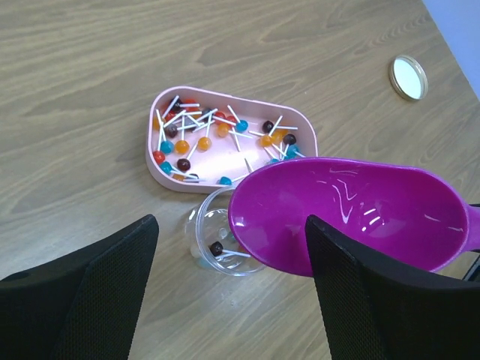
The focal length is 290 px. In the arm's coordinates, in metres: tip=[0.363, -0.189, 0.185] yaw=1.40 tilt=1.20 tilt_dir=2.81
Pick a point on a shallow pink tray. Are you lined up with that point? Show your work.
Shallow pink tray: at (222, 160)
Where the gripper would land, going straight down: (229, 220)
Offset right in the picture ≈ 0.050 m (measured parallel to the ground, though from here the point appears left of the landing spot)
Offset up in the picture ≈ 0.096 m
Picture right, in the arm's axes = (cos(yaw), sin(yaw)) = (cos(1.40), sin(1.40)) = (0.170, 0.985)
Picture up, in the arm's axes = (-sin(yaw), cos(yaw)) = (-0.985, 0.170)
Move = offset right · picture right + offset up · picture up = 0.050 · (0.170, 0.985) + 0.096 · (-0.985, 0.170) = (-0.086, 0.066) m
Goal = tip + move = (0.363, -0.189) + (-0.086, 0.066) = (0.277, -0.123) m
Length of the move = √((-0.086)² + 0.066²) = 0.108 m
Lined up (within 0.02 m)? 0.108 ≥ 0.02, so no
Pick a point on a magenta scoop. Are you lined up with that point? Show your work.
Magenta scoop: at (400, 210)
Where the gripper would land, going straight down: (229, 220)
Offset right in the picture ≈ 0.088 m
Offset up in the picture ≈ 0.006 m
Picture right, in the arm's axes = (cos(yaw), sin(yaw)) = (cos(1.40), sin(1.40)) = (0.170, 0.985)
Picture up, in the arm's axes = (-sin(yaw), cos(yaw)) = (-0.985, 0.170)
Move = offset right · picture right + offset up · picture up = 0.088 · (0.170, 0.985) + 0.006 · (-0.985, 0.170) = (0.009, 0.088) m
Goal = tip + move = (0.363, -0.189) + (0.009, 0.088) = (0.372, -0.101) m
Length of the move = √(0.009² + 0.088²) = 0.088 m
Lined up (within 0.02 m)? 0.088 ≥ 0.02, so no
